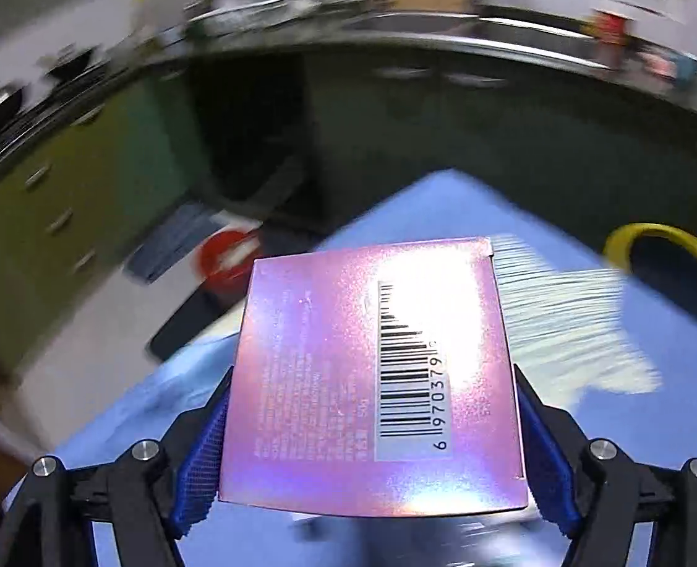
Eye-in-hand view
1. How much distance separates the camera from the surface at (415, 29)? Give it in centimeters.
85.8
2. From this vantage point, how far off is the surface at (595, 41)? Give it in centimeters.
78.2
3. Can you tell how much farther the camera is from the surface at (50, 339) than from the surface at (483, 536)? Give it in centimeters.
106.9
